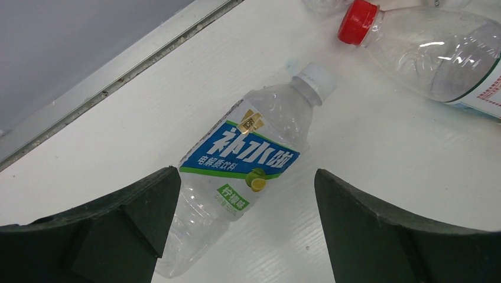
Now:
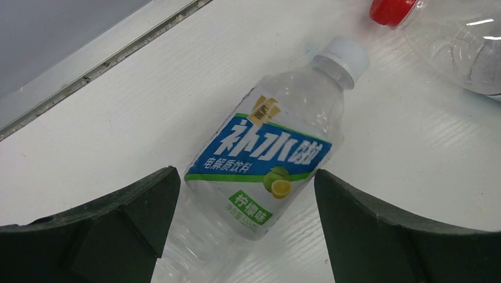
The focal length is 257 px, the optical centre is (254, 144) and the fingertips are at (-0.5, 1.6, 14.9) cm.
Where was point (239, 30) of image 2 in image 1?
[231, 50]
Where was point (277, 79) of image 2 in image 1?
[262, 96]
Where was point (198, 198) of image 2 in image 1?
[191, 187]
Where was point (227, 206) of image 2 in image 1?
[215, 195]
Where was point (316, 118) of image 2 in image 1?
[290, 131]
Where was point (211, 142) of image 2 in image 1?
[204, 142]
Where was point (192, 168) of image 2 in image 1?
[187, 162]
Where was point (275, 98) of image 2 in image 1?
[260, 113]
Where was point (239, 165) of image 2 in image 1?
[227, 164]
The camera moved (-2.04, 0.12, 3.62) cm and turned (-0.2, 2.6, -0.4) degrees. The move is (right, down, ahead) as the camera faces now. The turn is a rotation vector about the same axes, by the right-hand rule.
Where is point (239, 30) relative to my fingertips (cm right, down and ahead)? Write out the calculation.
In image 1: (231, 50)
Lens distortion: small
Corrected for the turn = (231, 50) rotated by (0.2, -2.6, 0.4) degrees = (220, 48)
Parallax in x = 220 - 239 = -19 px
Pixels from centre = 220 - 254 = -34 px
Depth = (focal length * move right - pixels from centre * move ahead) / parallax = (257 * (-2.04) - (-34) * 3.62) / (-19) = (-524.28 - (-123.08)) / (-19) = -401.2 / (-19) = 21.1 cm
Right of the camera = (x - centre x) * depth / focal length = (239 - 254) * 21.1 / 257 = -1.2 cm
Down from the camera = (y - centre y) * depth / focal length = (30 - 144) * 21.1 / 257 = -9.4 cm
From the fingertips = (right, down, depth) - fingertips = (-1.2, -9.4, 21.1) - (-0.5, 1.6, 14.9) = (-0.7, -11.0, 6.2) cm
Between the fingers? no
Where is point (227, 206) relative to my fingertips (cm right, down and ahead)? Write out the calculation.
In image 1: (215, 195)
Lens distortion: small
Corrected for the turn = (215, 195) rotated by (0.2, -2.6, 0.4) degrees = (203, 194)
Parallax in x = 203 - 227 = -24 px
Pixels from centre = 203 - 254 = -51 px
Depth = (focal length * move right - pixels from centre * move ahead) / parallax = (257 * (-2.04) - (-51) * 3.62) / (-24) = (-524.28 - (-184.62)) / (-24) = -339.66 / (-24) = 14.2 cm
Right of the camera = (x - centre x) * depth / focal length = (227 - 254) * 14.2 / 257 = -1.5 cm
Down from the camera = (y - centre y) * depth / focal length = (206 - 144) * 14.2 / 257 = 3.4 cm
From the fingertips = (right, down, depth) - fingertips = (-1.5, 3.4, 14.2) - (-0.5, 1.6, 14.9) = (-1.0, 1.8, -0.7) cm
Between the fingers? yes
